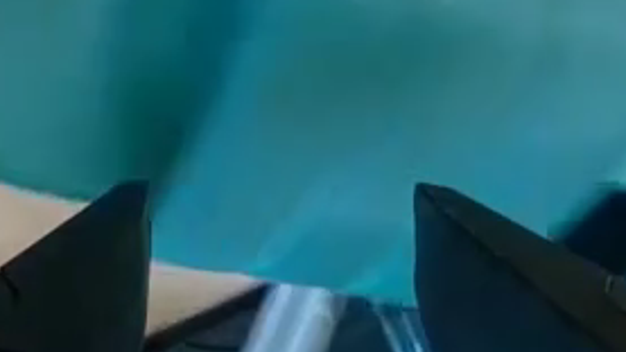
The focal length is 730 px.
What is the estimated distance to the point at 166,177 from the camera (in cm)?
13.8

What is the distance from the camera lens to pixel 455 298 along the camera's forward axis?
94 mm

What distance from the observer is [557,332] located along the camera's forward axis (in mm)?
73

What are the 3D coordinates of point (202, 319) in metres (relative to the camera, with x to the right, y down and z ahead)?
(-0.044, 0.056, 0.292)

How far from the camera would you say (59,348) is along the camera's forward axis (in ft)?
0.205

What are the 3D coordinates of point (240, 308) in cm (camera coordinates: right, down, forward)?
(-2.9, 5.1, 29.4)

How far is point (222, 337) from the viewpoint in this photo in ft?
0.954

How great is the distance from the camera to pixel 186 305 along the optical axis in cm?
28.4

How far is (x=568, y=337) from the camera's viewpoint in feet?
0.234

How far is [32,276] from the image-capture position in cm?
7.1
